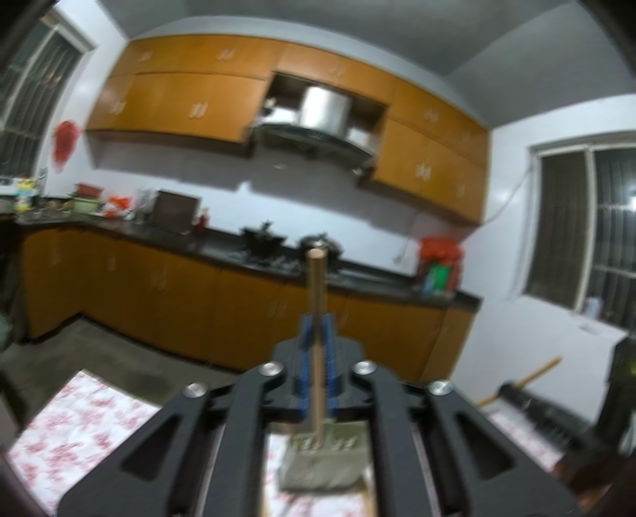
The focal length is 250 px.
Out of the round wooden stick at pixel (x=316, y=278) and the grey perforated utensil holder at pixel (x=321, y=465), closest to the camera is the round wooden stick.
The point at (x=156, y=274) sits one hundred twenty-seven centimetres from the camera.
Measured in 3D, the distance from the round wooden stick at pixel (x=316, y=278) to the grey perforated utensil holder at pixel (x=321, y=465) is thirty-two centimetres.
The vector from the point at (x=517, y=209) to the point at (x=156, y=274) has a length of two hundred sixty-two centimetres.
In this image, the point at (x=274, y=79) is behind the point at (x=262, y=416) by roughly one hundred forty-three centimetres.
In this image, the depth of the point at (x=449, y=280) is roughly one hundred ninety-seven centimetres.
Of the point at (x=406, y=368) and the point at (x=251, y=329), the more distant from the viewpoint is the point at (x=406, y=368).
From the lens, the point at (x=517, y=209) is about one hundred forty-three centimetres away.
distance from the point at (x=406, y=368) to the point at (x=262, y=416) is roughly one hundred ninety centimetres
